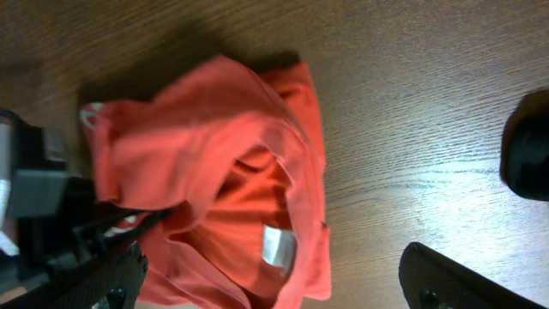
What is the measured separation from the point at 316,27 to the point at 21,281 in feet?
0.837

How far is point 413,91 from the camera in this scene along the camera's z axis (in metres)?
0.207

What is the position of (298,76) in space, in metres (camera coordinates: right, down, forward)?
(0.020, -0.056, 0.203)

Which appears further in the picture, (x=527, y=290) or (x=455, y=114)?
(x=527, y=290)

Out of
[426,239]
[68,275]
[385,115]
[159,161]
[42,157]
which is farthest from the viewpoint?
[426,239]

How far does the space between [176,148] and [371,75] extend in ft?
0.490

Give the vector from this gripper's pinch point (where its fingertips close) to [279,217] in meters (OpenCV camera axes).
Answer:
(0.006, 0.013, 0.113)

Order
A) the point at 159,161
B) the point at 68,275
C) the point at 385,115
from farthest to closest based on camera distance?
the point at 385,115 → the point at 159,161 → the point at 68,275

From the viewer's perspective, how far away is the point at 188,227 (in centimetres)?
21.0

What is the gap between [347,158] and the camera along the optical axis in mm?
236

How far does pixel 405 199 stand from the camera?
0.249m

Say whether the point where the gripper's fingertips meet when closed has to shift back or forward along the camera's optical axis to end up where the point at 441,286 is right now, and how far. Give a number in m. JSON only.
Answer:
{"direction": "back", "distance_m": 0.021}

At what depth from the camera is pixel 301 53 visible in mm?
202

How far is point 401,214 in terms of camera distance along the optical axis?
256 mm

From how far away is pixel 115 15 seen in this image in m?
0.202

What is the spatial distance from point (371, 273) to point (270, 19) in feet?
0.864

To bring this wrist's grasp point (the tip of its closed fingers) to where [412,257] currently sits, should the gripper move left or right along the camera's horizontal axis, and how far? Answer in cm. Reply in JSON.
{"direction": "right", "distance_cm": 4.5}

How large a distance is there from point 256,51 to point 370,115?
0.100 m

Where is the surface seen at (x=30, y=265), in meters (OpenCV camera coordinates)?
(-0.152, 0.071, 0.174)

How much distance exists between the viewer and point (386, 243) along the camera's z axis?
27.3 centimetres

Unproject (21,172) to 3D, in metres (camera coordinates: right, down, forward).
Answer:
(-0.133, 0.010, 0.146)

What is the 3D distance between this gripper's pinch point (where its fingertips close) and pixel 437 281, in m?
0.049

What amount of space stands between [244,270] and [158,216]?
0.079 meters

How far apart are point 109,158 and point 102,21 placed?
103 mm

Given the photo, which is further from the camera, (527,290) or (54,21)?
(527,290)

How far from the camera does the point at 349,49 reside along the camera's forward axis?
0.198 metres

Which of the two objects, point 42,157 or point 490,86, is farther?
point 490,86
